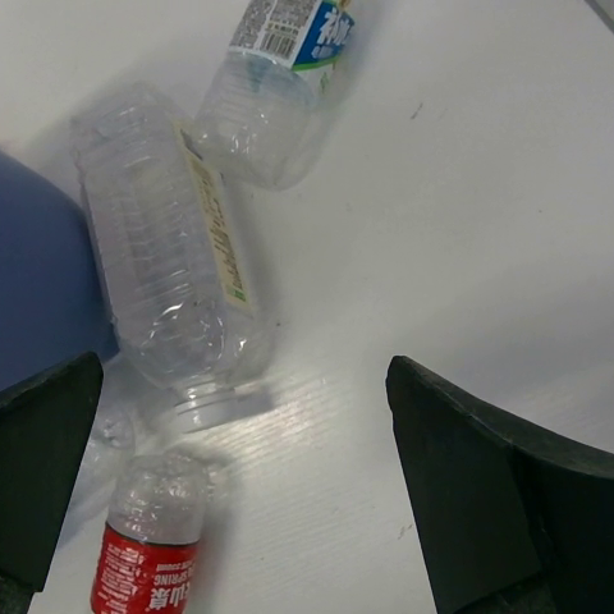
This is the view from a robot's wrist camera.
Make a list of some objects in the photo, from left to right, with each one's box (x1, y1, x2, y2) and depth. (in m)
1. clear plastic bottle: [64, 357, 143, 528], 0.373 m
2. clear plastic bottle: [73, 84, 257, 431], 0.308 m
3. clear plastic bottle: [91, 452, 209, 614], 0.305 m
4. clear plastic bottle: [194, 0, 354, 189], 0.341 m

